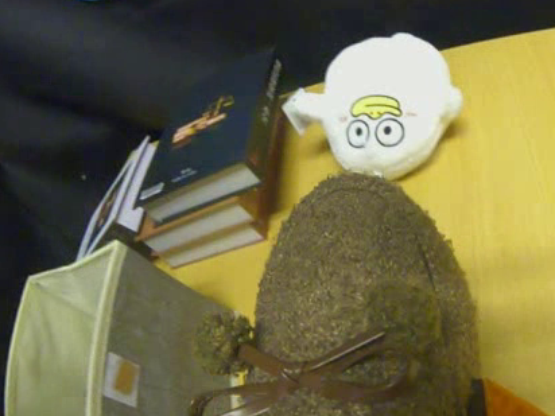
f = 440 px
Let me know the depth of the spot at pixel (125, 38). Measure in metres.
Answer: Roughly 0.798 m from the viewpoint.
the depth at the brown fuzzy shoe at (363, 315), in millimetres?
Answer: The depth is 128 mm.
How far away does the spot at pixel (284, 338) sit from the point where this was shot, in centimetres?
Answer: Around 13.8 cm.
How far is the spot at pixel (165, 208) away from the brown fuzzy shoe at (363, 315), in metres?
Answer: Looks like 0.419 m.
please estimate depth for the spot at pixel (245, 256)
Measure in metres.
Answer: Its depth is about 0.534 m.
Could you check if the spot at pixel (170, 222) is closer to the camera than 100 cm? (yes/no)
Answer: Yes
